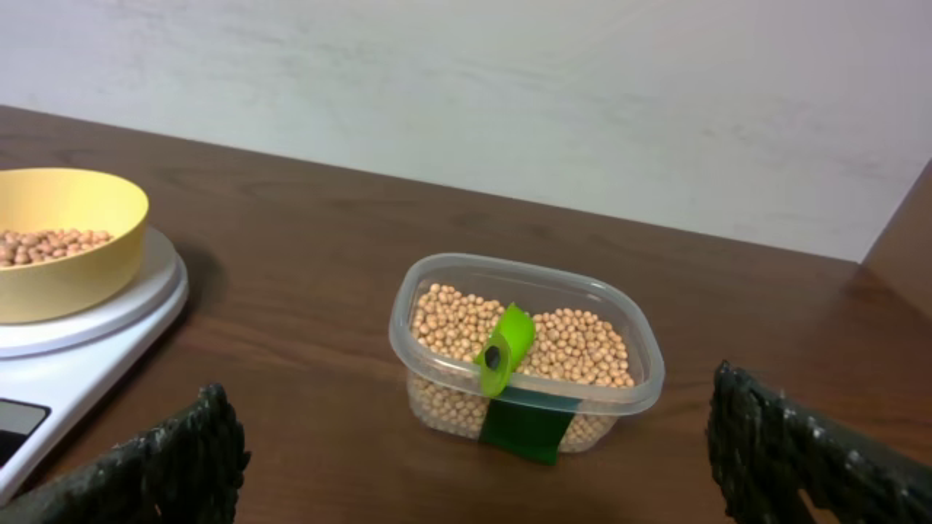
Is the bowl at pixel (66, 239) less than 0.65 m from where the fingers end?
Yes.

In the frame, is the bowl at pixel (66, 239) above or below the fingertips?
The bowl at pixel (66, 239) appears above the fingertips in the frame.

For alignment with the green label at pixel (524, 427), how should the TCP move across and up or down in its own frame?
The in-plane displacement from the gripper axis to the green label at pixel (524, 427) amounts to 0.035 m to the right and 0.126 m down.

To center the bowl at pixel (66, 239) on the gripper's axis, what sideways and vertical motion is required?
To line the gripper up with the bowl at pixel (66, 239) in its own frame, it should move 0.258 m to the left and 0.043 m down.

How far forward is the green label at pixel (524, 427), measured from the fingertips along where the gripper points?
The approach depth from the fingertips to the green label at pixel (524, 427) is about 0.132 m.

